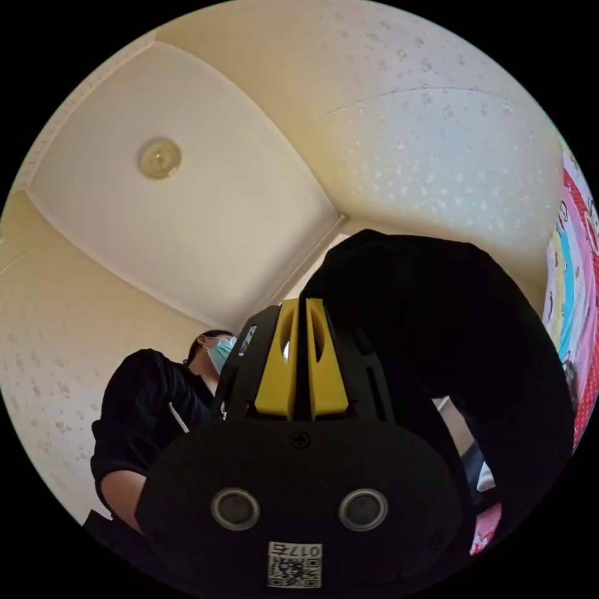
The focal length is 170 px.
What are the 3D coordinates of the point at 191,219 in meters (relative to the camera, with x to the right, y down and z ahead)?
(-1.105, -0.874, 1.455)

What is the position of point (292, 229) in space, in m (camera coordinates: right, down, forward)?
(-0.091, -0.989, 2.134)

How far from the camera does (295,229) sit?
7.086ft

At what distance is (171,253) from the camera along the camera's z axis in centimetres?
152.2

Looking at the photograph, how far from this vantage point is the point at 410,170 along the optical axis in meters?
0.941

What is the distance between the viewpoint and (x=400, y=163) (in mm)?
946

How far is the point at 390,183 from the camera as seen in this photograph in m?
1.211

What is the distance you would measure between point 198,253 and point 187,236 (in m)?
0.227

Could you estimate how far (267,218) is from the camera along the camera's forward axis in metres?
1.877

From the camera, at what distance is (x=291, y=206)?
1.939 meters

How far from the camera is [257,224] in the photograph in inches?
73.49

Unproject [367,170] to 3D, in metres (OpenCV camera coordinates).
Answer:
(0.620, -1.236, 1.234)

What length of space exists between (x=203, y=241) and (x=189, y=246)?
0.160 metres

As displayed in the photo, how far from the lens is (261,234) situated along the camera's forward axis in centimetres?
196.3
